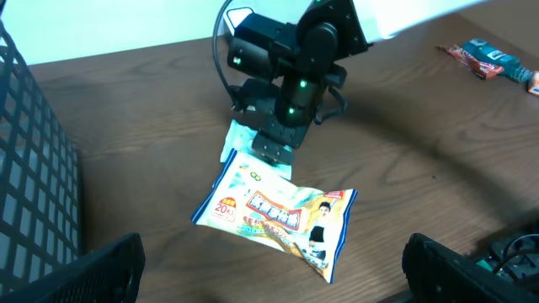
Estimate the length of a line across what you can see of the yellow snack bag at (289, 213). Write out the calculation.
Actual span ≈ 21.8 cm
Edges: (215, 181), (344, 237)
Span in pixels = √((344 - 215)² + (237 - 181)²) = 141 px
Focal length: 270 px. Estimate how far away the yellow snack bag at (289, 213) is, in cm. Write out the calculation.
Distance = focal length · actual span / span in pixels = 270 · 21.8 / 141 = 41.7 cm
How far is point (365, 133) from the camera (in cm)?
55.7
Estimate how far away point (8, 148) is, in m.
0.241
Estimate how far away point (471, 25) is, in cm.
89.9
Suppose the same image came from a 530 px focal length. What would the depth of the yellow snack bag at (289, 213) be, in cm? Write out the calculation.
Distance = focal length · actual span / span in pixels = 530 · 21.8 / 141 = 81.9 cm
